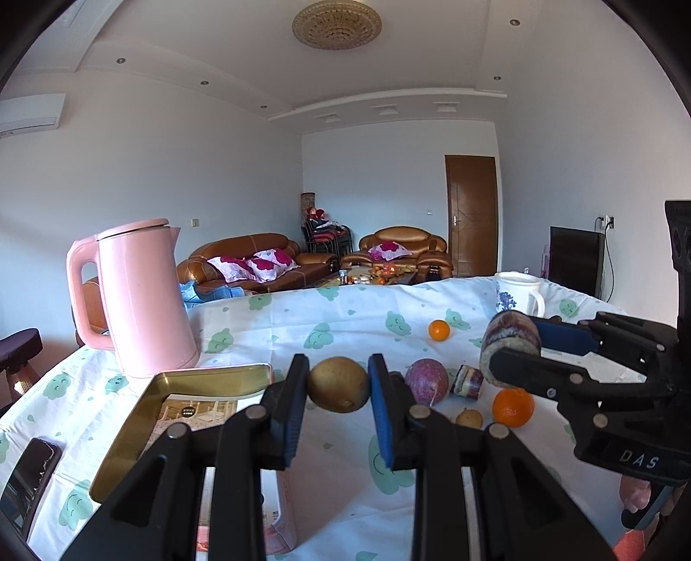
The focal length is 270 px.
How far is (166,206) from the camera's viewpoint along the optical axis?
2.216 meters

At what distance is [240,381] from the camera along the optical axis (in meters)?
0.280

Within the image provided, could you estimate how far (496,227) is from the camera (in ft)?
12.326

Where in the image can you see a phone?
[30,475]

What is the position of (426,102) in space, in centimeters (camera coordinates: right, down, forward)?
(131.4, -287.0, 299.5)

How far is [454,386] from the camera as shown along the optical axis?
262 mm

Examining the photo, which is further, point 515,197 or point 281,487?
point 515,197

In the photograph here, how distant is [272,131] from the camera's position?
367.4cm

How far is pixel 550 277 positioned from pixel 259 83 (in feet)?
12.439

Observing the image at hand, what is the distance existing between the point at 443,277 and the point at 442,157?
2181 mm

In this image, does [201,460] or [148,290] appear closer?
[201,460]

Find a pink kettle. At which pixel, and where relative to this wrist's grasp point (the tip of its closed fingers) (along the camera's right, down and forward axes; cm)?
[143,298], offset (-26.5, -3.1, 15.8)

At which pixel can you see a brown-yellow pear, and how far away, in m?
(339,385), 0.101 m

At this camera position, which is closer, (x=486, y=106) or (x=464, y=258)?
(x=486, y=106)

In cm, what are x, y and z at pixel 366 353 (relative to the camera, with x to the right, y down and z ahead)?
(4.2, 8.8, 39.1)

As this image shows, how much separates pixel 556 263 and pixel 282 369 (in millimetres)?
2138

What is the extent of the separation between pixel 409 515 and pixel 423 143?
4769 mm

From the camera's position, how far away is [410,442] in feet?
0.225

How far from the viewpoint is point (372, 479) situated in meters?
0.175

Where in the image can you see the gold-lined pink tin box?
[130,436]

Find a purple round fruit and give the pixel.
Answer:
[426,382]

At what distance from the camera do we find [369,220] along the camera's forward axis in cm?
444.8
